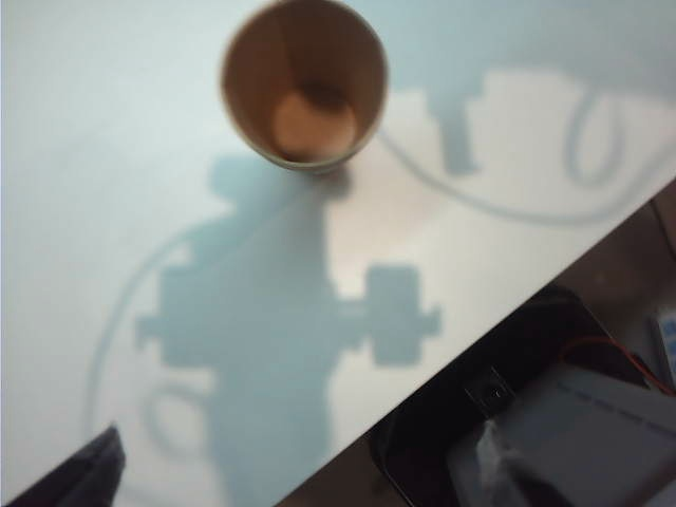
Looking at this photo, what's the depth of the tan cup?
A) 88.3cm B) 49.9cm C) 15.9cm D) 28.2cm
-> D) 28.2cm
How far should the fingers shift up or down, in the wrist frame, to be in line with the tan cup?
A) 3.4cm down B) 3.4cm up
-> B) 3.4cm up
